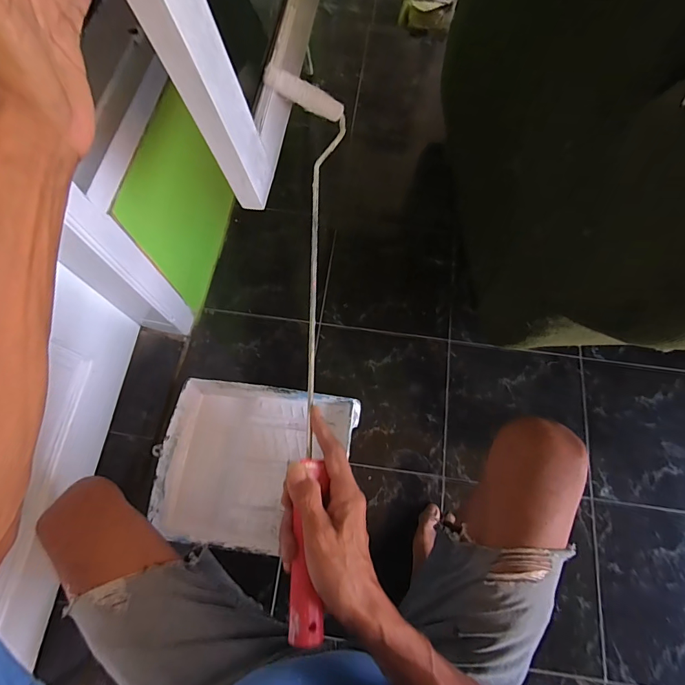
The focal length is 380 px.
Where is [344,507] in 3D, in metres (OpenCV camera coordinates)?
(0.002, 0.136, 0.317)

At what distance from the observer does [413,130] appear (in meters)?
1.31

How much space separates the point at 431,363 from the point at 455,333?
92 millimetres

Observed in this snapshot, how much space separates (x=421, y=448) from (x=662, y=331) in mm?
501

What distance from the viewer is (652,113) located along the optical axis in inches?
14.16

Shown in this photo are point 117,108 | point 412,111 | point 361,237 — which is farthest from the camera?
point 412,111

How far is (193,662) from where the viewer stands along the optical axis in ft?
1.49

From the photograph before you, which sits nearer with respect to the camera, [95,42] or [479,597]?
[479,597]

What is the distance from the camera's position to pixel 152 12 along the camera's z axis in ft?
0.94

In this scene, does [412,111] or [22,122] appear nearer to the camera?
[22,122]

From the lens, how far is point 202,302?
2.978ft

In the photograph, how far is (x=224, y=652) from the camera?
47.6 cm

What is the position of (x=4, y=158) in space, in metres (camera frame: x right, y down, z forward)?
(-0.189, -0.103, 0.215)

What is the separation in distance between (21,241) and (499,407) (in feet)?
2.71

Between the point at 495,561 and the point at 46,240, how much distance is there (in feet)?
1.61

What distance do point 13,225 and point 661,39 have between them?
551 millimetres

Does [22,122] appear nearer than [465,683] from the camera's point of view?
Yes

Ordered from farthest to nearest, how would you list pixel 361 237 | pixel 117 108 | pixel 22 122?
pixel 361 237, pixel 117 108, pixel 22 122

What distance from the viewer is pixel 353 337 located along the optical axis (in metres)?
0.88

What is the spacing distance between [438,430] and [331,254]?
1.629 ft

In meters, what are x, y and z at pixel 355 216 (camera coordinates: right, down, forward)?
(0.037, -0.346, 1.061)

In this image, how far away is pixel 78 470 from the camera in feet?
2.31

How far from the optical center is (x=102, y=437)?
76.6 cm
